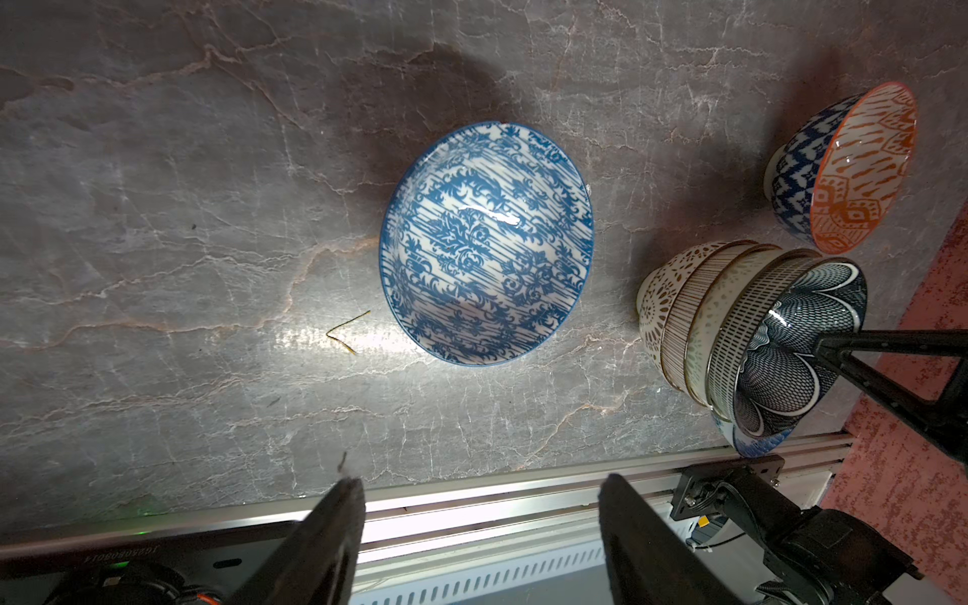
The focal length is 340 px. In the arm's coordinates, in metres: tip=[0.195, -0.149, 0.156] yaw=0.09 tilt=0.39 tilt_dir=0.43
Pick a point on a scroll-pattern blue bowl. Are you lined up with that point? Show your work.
Scroll-pattern blue bowl: at (487, 243)
Spot straight below the gripper: (417, 349)
Error right in the picture ≈ 0.058 m
Error up in the picture ≈ 0.038 m
Picture right, in the arm's axes = (cos(yaw), sin(yaw)) = (cos(0.09), sin(0.09)) = (0.996, 0.090)
Picture up, in the arm's axes = (-sin(yaw), cos(yaw)) = (-0.090, 0.996)
Move = error right × picture right + error up × picture up = 0.058 × (0.996, 0.090) + 0.038 × (-0.090, 0.996) = (0.054, 0.043) m
New position = tip + move = (0.195, -0.149) + (0.054, 0.043) = (0.249, -0.106) m
Length of the move = √(0.054² + 0.043²) = 0.069 m
Lined up (within 0.02 m)? 0.069 ≥ 0.02, so no
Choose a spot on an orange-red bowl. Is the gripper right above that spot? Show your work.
Orange-red bowl: at (858, 168)
Spot straight below the gripper: (417, 349)
Error right in the picture ≈ 0.400 m
Error up in the picture ≈ 0.080 m
Picture right, in the arm's axes = (cos(yaw), sin(yaw)) = (cos(0.09), sin(0.09)) = (0.996, 0.090)
Picture up, in the arm's axes = (-sin(yaw), cos(yaw)) = (-0.090, 0.996)
Move = error right × picture right + error up × picture up = 0.400 × (0.996, 0.090) + 0.080 × (-0.090, 0.996) = (0.391, 0.116) m
New position = tip + move = (0.195, -0.149) + (0.391, 0.116) = (0.586, -0.033) m
Length of the move = √(0.391² + 0.116²) = 0.408 m
Lined up (within 0.02 m)? 0.408 ≥ 0.02, so no
